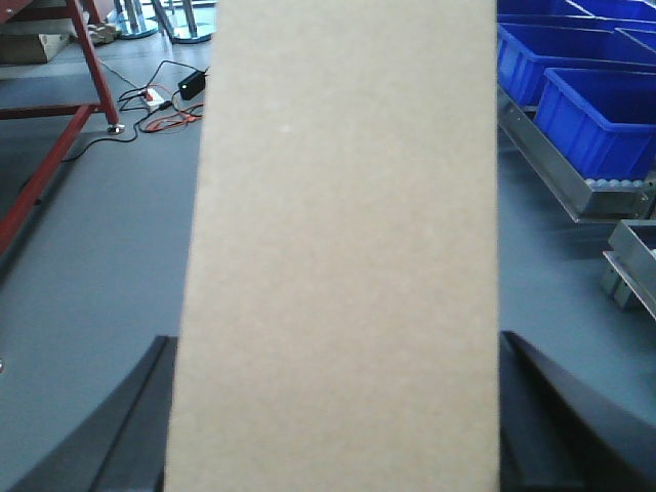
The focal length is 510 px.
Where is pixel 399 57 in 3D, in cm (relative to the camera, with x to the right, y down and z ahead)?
(1.2, -2.9, 8.6)

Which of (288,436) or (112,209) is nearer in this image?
(288,436)

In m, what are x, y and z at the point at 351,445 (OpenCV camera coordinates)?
(0.003, 0.032, 0.075)

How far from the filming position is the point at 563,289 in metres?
1.09

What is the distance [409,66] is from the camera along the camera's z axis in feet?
0.28

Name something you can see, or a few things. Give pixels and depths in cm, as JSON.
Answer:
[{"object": "cardboard box", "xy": [343, 236], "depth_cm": 7.9}]

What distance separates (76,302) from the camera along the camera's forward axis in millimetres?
1096

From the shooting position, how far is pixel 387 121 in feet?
0.27

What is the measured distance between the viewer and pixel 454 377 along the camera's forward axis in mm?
77

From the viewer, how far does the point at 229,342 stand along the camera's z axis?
7.8 cm

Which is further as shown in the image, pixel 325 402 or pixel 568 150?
pixel 568 150

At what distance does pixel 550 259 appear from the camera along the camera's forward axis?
1079 mm

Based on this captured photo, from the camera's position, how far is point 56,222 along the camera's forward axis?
5.059 ft

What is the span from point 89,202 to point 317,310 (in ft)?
5.71

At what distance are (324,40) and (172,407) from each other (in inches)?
2.52

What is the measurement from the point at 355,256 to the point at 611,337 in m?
1.19

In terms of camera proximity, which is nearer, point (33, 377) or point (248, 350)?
point (248, 350)

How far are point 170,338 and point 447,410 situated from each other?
55 millimetres
